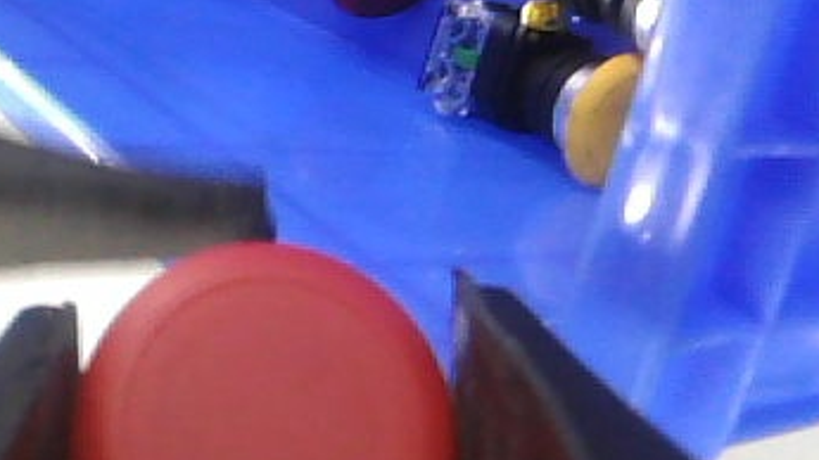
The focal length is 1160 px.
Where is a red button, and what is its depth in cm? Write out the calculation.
Location: (264, 446)
Opposite edges: (74, 445), (454, 445)
Span in the image = 454 − 74 = 380 px
Physical span ≈ 3.3 cm
Depth = focal length × physical span / span in the image = 1160 × 3.3 / 380 = 10.1 cm
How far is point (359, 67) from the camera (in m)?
0.402
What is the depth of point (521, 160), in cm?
32.0
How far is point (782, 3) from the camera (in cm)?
13.8
